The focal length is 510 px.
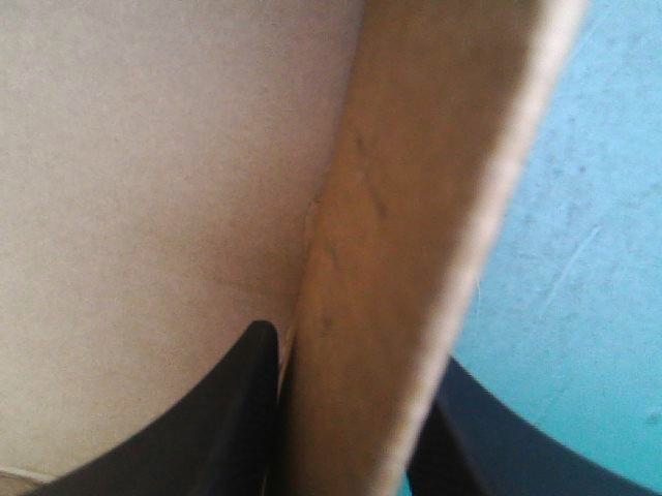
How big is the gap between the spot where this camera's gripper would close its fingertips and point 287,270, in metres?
0.037

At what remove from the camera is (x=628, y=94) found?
5.53 inches

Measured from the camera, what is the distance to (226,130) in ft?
0.463

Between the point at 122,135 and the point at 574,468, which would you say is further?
the point at 122,135

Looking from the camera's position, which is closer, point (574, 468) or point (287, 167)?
point (574, 468)

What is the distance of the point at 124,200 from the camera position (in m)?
0.146

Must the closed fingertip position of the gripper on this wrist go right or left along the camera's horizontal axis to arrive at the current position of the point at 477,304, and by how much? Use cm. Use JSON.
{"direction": "right", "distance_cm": 4.3}

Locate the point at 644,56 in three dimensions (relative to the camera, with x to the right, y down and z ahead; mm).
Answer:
(84, -45, 138)

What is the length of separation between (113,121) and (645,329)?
168 mm

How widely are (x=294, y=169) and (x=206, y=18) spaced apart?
0.149 feet

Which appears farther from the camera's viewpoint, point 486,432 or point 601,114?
point 601,114

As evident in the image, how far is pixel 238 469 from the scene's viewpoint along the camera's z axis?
0.079 metres

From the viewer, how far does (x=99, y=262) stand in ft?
0.492

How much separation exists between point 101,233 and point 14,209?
2.4 cm

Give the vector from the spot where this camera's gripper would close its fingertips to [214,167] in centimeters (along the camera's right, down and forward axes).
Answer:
(-3.4, -4.8, 2.1)

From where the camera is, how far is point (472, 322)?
0.517ft

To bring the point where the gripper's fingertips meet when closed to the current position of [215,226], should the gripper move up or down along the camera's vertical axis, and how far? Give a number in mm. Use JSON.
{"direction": "up", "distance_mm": 31}

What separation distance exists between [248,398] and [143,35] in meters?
0.098

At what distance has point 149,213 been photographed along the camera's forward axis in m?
0.147

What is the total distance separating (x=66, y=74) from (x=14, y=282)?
63mm

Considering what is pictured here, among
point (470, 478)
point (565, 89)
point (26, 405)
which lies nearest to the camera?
point (470, 478)

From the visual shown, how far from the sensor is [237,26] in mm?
134

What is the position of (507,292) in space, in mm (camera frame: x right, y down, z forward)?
(53, 21, 155)

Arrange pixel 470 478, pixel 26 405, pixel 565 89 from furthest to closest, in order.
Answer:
pixel 26 405 > pixel 565 89 > pixel 470 478

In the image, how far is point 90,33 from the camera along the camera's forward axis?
134 mm

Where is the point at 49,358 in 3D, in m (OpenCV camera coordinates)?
(-0.086, 0.041, 0.157)
